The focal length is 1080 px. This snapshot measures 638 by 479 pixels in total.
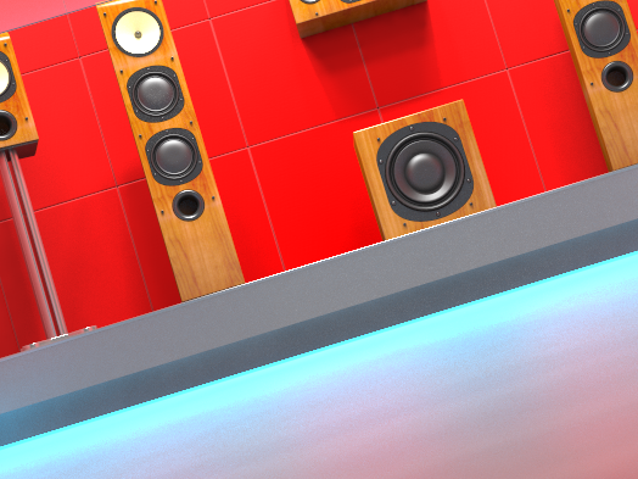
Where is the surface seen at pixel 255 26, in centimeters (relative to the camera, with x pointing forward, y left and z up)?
(399, 24, 79)

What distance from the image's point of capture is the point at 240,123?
398 centimetres

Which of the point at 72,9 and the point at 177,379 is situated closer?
the point at 72,9

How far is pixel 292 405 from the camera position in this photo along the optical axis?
1.82 metres

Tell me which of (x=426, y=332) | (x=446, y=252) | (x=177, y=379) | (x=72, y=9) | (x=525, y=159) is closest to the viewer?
(x=72, y=9)

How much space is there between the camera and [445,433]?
1057 millimetres

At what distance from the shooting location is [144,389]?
337cm

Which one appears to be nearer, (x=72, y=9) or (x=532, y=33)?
(x=72, y=9)

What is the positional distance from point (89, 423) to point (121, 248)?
0.97m

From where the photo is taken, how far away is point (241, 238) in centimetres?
396

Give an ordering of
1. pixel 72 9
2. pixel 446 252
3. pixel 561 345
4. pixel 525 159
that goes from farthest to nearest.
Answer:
pixel 525 159 > pixel 446 252 > pixel 561 345 > pixel 72 9

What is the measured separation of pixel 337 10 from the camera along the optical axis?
375 centimetres

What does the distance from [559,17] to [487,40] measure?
366 mm

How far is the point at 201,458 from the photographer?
4.82 ft

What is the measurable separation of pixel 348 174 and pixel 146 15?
955mm

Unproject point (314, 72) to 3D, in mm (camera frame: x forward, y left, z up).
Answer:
(3975, 15, 617)

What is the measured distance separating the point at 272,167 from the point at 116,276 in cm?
69

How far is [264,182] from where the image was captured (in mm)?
3969

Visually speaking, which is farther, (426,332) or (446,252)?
(446,252)

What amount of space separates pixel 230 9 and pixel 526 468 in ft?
11.1

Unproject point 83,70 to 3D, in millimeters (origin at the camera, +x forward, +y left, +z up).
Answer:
(4016, 868, 626)

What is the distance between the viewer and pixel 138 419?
266 cm

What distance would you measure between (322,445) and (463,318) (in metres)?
1.47
